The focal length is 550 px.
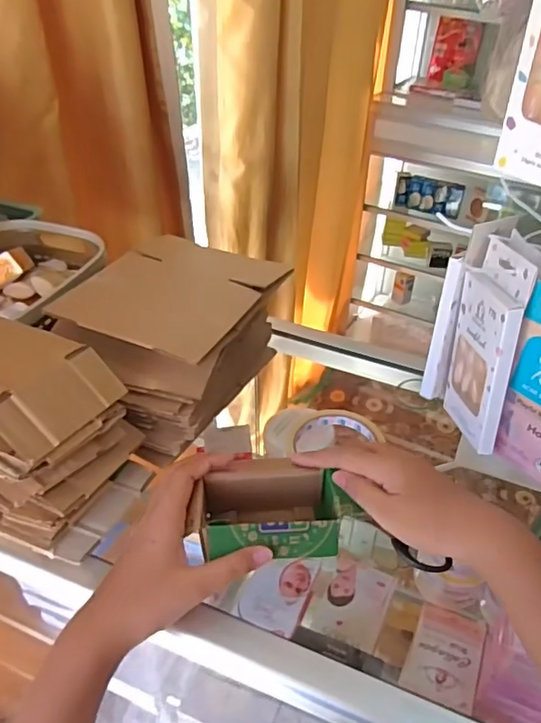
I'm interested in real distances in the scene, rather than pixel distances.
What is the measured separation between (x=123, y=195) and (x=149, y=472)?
1.901ft

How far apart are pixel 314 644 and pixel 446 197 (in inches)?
62.77

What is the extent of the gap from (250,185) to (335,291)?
0.678 meters

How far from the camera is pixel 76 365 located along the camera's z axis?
1.442 ft

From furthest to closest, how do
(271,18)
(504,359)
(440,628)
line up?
(271,18) > (440,628) > (504,359)

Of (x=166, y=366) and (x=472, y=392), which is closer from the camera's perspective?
(x=472, y=392)

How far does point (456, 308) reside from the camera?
0.409 meters

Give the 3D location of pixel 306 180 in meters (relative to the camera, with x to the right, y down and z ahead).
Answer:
(0.108, -0.467, 1.486)

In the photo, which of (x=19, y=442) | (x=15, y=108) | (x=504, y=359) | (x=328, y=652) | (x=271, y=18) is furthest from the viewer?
(x=271, y=18)

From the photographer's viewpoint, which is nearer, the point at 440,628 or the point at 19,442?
the point at 19,442

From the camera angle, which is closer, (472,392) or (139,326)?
(472,392)

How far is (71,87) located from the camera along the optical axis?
33.80 inches

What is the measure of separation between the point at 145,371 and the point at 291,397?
62.33 inches

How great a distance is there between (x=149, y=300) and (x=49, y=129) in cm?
42.1

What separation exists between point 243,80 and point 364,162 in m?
0.706

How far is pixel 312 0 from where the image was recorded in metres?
1.235

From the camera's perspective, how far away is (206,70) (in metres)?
1.126

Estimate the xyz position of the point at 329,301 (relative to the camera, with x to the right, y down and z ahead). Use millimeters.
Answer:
(214, -187, 1844)

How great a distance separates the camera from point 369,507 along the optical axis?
38.7 cm

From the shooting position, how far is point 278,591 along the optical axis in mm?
615

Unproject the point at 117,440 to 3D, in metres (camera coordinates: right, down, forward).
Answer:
(-0.122, 0.069, 0.464)

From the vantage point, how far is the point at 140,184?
91.4cm

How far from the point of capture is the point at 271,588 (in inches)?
24.36
